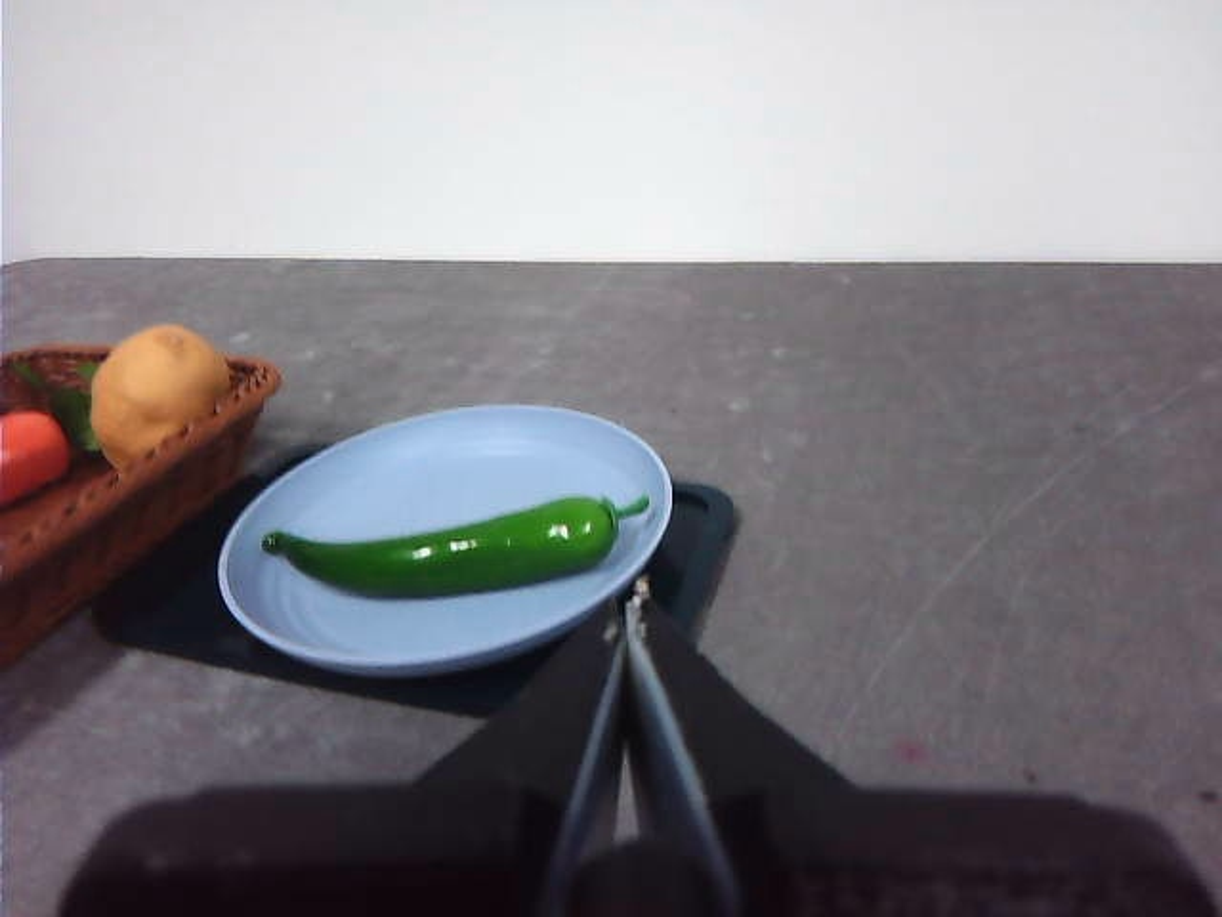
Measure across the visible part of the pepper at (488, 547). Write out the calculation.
Physical size ≈ 13.8 cm
Edges: (299, 570), (616, 533)
Apparent size = √((616 − 299)² + (570 − 533)²) = 319 px
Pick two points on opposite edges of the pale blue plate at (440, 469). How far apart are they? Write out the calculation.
Physical size ≈ 19.1 cm
Edges: (220, 586), (671, 496)
Apparent size = √((671 − 220)² + (586 − 496)²) = 460 px
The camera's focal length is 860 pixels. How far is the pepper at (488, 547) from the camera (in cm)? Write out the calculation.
Distance from the camera = focal length × physical size ÷ apparent size = 860 × 13.8 ÷ 319 = 37.2 cm
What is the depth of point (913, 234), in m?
0.712
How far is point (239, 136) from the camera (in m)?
0.790
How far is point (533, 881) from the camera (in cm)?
6.4
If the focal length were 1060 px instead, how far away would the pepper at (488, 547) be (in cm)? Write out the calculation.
Distance from the camera = focal length × physical size ÷ apparent size = 1060 × 13.8 ÷ 319 = 45.9 cm
